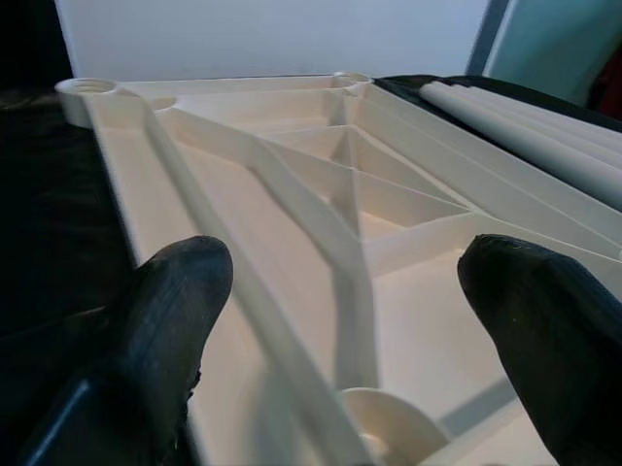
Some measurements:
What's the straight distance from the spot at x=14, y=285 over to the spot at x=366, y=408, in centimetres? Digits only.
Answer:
19.5
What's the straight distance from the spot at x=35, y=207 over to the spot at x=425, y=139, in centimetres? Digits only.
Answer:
34.6
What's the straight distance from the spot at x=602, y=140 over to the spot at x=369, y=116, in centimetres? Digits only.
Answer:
28.3
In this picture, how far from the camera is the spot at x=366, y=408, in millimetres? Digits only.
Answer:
144
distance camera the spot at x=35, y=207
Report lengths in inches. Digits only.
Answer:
10.4
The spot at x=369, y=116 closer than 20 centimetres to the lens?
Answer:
no
